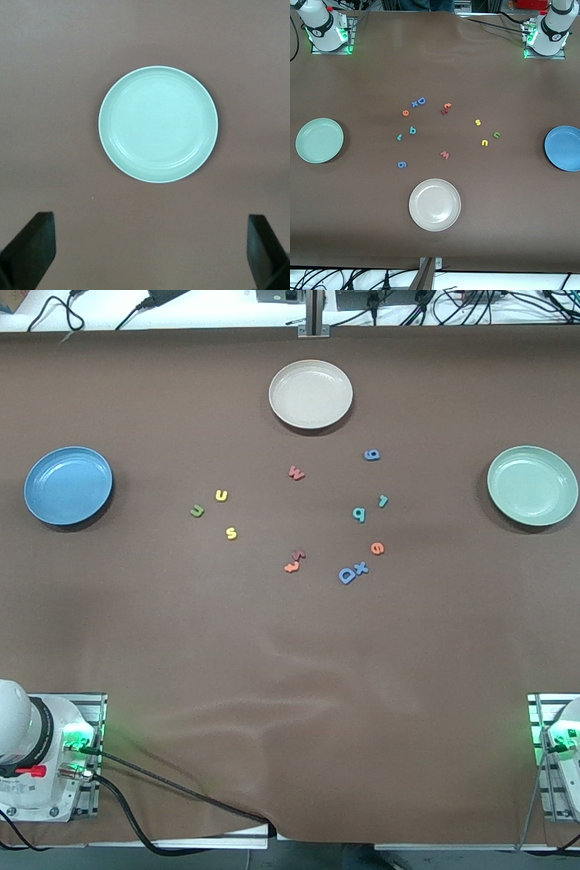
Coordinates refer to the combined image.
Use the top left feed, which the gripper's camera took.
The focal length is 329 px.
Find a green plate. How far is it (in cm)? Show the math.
Location: (158, 124)
Edge pixels: (98, 124), (218, 124)
Size in the image = 218 − 98 = 120 px
Real size ≈ 20.0 cm
Distance from the camera = focal length × real size / size in the image = 329 × 20.0 / 120 = 54.8 cm
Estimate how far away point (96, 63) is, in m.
0.562
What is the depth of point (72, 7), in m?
0.550
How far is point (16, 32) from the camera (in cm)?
55.7
